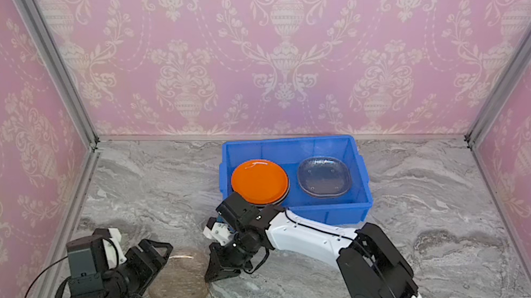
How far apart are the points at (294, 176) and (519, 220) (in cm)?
61.4
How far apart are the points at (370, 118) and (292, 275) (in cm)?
55.9
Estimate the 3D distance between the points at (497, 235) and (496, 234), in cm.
0.5
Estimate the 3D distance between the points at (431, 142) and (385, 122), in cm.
15.4
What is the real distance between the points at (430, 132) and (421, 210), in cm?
32.7
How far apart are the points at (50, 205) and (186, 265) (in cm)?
41.4
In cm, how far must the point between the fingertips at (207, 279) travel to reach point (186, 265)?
6.9
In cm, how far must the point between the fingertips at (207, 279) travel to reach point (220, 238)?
11.7
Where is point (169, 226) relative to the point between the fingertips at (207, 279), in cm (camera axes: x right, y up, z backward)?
-11.2, 11.2, -10.5
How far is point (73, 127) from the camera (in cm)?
119.2
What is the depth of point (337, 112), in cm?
120.0
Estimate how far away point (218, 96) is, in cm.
115.8
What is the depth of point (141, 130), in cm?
125.9
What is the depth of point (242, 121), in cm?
122.7
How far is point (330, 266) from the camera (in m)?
0.97
